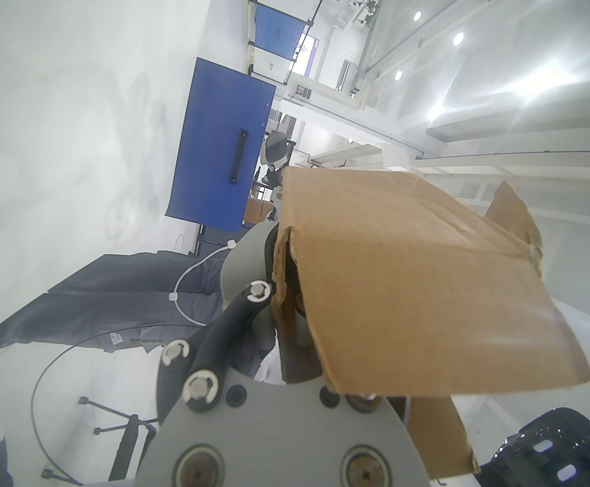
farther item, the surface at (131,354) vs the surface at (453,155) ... surface at (453,155)
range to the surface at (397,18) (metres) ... 4.4
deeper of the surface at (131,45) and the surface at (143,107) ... surface at (143,107)
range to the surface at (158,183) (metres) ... 0.4
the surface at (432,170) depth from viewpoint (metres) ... 5.4
